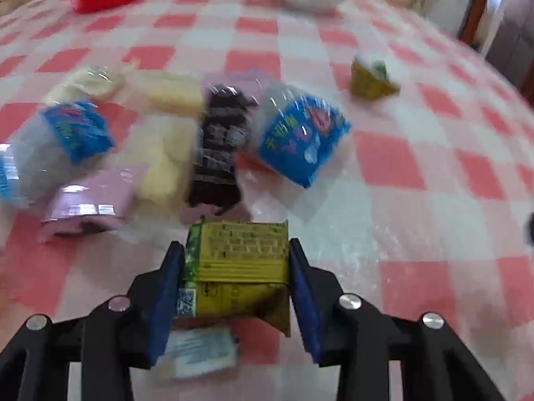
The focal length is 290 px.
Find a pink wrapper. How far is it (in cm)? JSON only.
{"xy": [88, 204], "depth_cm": 11.4}
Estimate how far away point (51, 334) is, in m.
0.061
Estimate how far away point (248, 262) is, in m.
0.105
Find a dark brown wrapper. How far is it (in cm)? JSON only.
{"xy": [219, 146], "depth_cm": 13.8}
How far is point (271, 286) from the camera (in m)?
0.101
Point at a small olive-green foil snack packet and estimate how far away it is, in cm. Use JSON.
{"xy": [240, 268], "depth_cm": 10.4}
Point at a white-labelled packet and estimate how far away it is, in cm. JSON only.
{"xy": [200, 352], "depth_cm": 10.1}
